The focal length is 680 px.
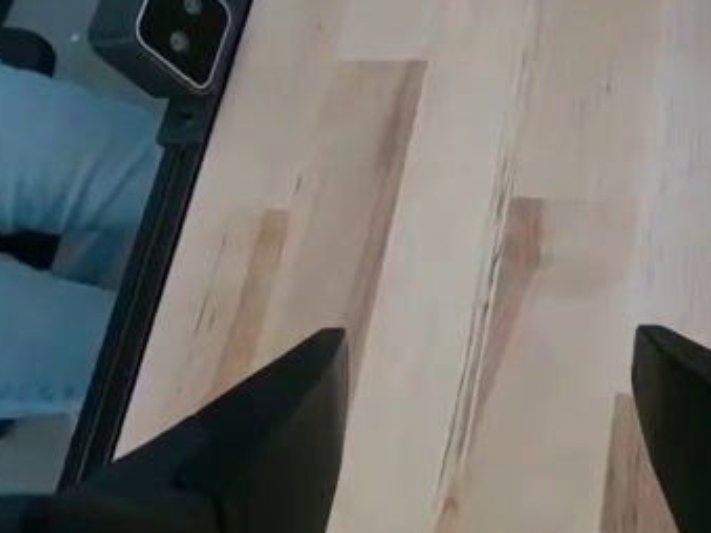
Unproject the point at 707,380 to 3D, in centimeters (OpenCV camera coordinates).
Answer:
(4.3, 1.4, 7.9)

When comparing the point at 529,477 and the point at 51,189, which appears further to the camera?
the point at 51,189

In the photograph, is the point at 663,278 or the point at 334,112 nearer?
the point at 663,278

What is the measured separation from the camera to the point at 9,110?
1.884ft

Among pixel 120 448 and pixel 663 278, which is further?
pixel 120 448

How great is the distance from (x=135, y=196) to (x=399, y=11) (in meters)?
0.347

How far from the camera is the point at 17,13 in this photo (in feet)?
4.608

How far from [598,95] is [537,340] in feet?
0.303

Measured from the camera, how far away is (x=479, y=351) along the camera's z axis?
0.226m

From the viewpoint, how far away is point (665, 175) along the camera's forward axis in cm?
21.7

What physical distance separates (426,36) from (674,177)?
0.116m

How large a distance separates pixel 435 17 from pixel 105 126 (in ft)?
1.235

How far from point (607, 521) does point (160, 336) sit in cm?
18.1

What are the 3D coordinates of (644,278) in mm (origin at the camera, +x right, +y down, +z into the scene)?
(94, 4, 211)

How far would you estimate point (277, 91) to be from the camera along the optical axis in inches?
11.64

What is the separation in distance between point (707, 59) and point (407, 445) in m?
0.170

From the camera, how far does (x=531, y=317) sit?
22.2 centimetres

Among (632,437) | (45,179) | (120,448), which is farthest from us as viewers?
(45,179)

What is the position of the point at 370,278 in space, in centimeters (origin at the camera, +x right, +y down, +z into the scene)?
(0.6, 0.4, 25.1)

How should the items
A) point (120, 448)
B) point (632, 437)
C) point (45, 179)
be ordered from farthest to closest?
point (45, 179) → point (120, 448) → point (632, 437)

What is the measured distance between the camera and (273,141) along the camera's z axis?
288mm

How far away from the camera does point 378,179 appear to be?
262 millimetres

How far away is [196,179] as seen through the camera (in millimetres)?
302
